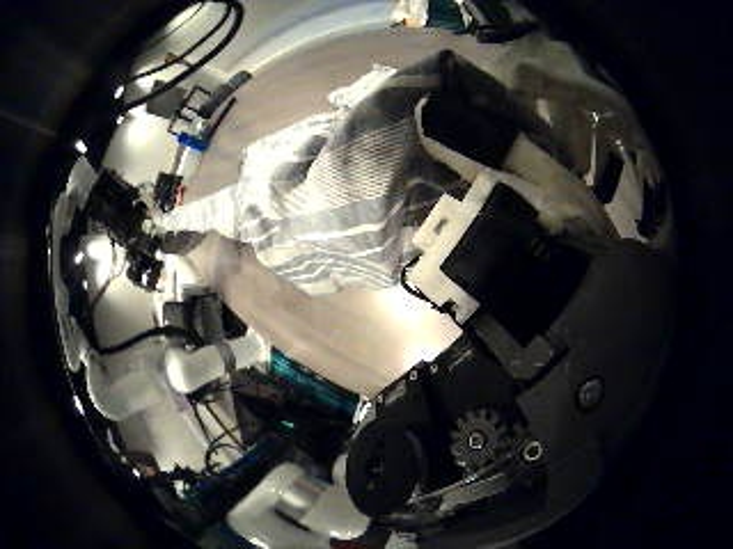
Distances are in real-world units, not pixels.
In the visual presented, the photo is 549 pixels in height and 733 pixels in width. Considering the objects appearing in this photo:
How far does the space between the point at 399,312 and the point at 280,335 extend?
0.906 ft

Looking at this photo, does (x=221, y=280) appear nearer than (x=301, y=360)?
No

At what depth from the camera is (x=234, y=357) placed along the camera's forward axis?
39.4 cm

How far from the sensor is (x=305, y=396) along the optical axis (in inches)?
17.53

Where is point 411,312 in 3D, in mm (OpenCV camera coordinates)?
(78, 66, 258)

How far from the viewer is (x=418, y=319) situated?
254mm

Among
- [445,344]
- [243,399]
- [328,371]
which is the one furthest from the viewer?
[243,399]

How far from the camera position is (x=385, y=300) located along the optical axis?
273 millimetres

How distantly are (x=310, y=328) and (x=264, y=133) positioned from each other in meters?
0.599

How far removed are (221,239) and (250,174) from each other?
237mm

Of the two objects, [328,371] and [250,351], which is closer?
[328,371]

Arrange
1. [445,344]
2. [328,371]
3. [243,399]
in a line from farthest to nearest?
[243,399] > [328,371] > [445,344]

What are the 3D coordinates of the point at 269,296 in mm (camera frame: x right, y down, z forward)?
(-214, 62, 374)

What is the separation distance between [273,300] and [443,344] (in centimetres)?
35.4

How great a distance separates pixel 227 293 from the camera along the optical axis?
452 mm

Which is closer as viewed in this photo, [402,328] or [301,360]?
[402,328]

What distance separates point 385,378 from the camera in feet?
0.886

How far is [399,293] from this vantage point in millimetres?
265

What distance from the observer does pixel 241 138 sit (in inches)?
18.78

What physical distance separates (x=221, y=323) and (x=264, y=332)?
44.92 inches

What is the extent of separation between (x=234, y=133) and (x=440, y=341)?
1.015m

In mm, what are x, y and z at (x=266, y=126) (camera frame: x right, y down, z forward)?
(-307, -469, 415)

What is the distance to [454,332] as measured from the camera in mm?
232
